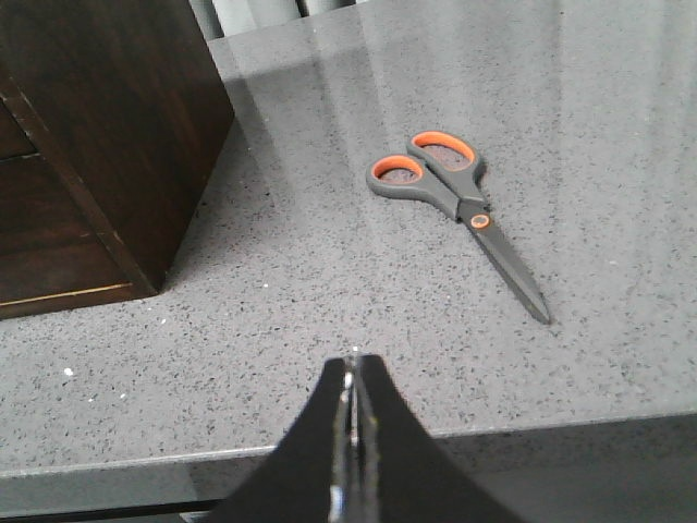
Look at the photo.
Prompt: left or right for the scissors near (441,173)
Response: Right, that's it.

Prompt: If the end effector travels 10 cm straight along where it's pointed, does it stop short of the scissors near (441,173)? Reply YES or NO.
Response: YES

